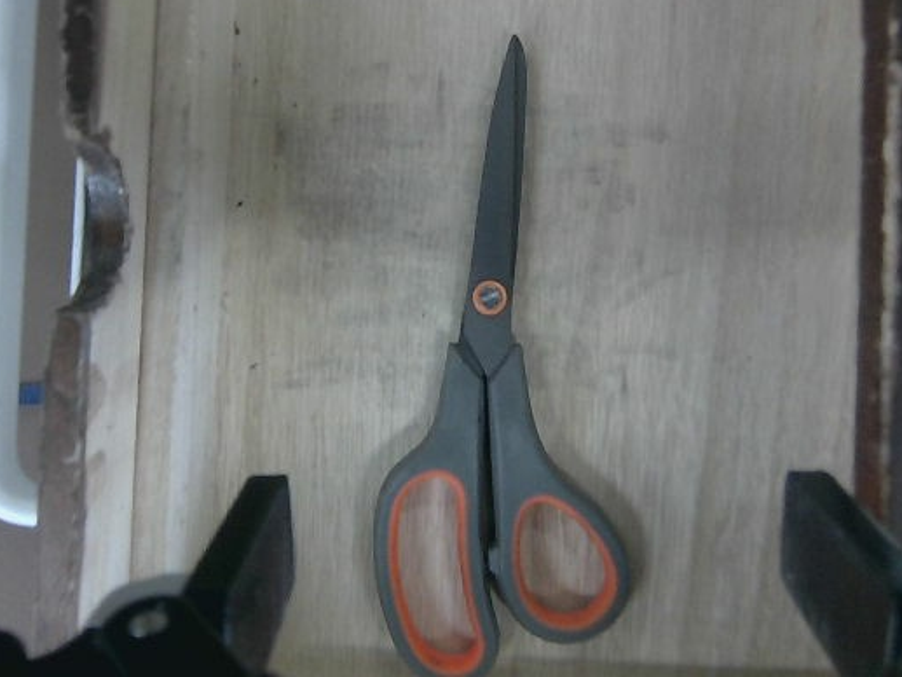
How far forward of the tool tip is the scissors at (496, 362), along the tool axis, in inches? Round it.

approximately 3 in

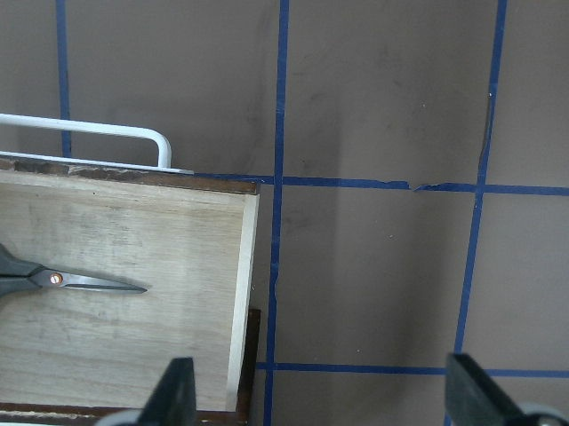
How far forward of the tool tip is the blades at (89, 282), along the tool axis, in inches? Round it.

approximately 8 in

